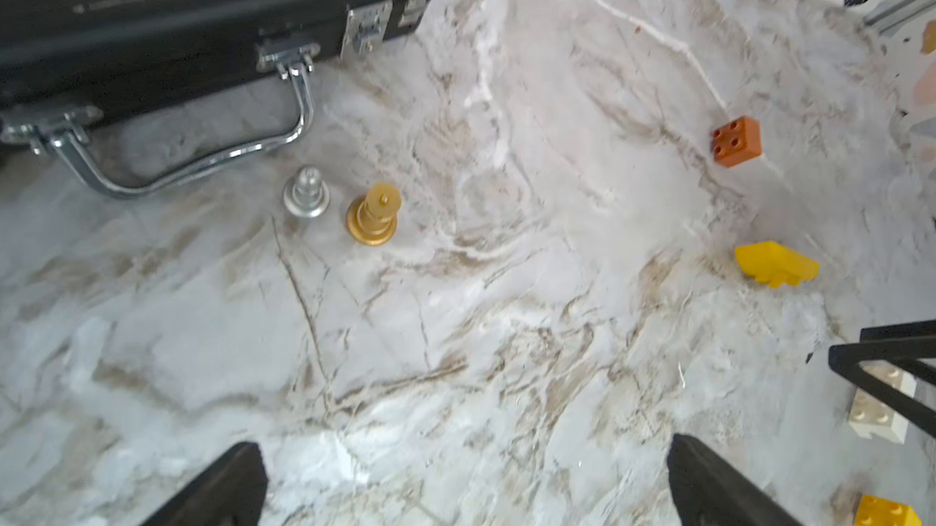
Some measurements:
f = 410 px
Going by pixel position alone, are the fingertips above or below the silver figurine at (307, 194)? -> In the shot, the fingertips are below the silver figurine at (307, 194).
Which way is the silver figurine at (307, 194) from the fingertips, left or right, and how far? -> 8.5 centimeters left or so.
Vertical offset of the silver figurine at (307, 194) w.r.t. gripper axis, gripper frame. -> Offset is 0.2 centimeters up.
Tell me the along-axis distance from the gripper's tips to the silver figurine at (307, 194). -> Still 14.4 centimeters.
